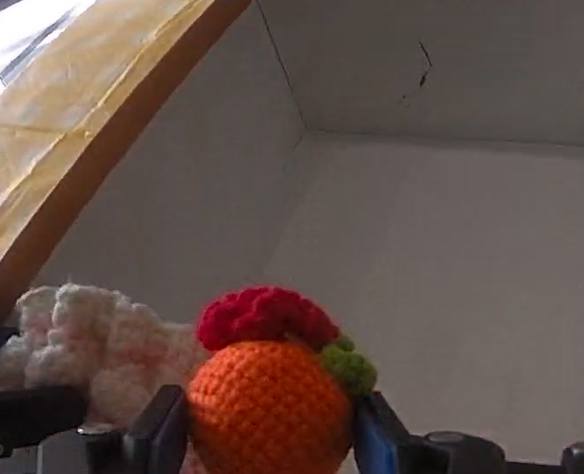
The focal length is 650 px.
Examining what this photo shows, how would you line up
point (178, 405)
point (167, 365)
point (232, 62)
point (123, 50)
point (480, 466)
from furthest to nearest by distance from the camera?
point (123, 50), point (232, 62), point (167, 365), point (178, 405), point (480, 466)

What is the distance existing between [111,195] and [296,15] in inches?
5.42

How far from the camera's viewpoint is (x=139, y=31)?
603 millimetres

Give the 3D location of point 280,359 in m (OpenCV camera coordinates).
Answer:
(-0.002, 0.024, 0.128)

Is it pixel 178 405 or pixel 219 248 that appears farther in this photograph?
pixel 219 248

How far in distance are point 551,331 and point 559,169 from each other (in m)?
0.10

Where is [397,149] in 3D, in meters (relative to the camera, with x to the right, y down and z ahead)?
(0.058, -0.048, 0.355)

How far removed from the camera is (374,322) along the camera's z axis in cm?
28.8

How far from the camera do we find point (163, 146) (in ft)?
0.92

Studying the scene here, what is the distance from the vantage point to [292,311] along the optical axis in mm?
141

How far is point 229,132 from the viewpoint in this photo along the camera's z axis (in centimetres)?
32.6

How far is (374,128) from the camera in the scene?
0.36m

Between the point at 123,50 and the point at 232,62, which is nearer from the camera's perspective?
the point at 232,62

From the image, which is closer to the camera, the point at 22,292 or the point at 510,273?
the point at 22,292

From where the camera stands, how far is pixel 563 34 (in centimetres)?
26.8

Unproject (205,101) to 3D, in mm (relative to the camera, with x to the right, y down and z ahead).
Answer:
(-41, -64, 306)

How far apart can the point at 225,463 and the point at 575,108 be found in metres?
0.25

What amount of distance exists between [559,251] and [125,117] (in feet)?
0.65

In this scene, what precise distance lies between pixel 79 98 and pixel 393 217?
0.34 metres

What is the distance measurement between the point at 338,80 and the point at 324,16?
4.1cm

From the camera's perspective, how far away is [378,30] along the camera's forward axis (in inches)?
12.18

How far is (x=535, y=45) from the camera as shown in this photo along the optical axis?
0.916 ft

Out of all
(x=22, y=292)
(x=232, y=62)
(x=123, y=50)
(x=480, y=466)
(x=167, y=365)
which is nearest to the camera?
(x=480, y=466)
